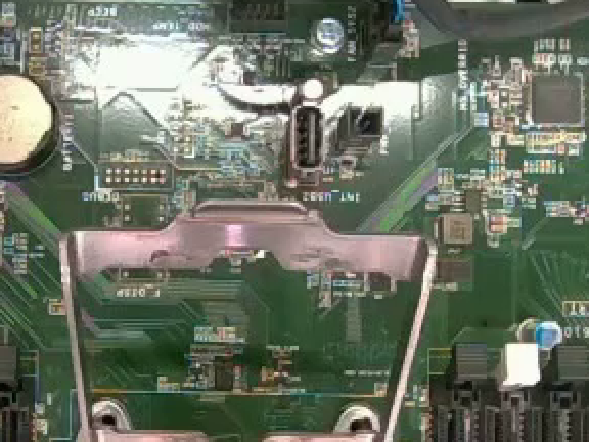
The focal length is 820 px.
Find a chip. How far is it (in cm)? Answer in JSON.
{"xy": [557, 91], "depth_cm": 18.1}
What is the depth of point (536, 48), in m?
0.182
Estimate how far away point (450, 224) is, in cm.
18.0
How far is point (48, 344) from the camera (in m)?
0.180
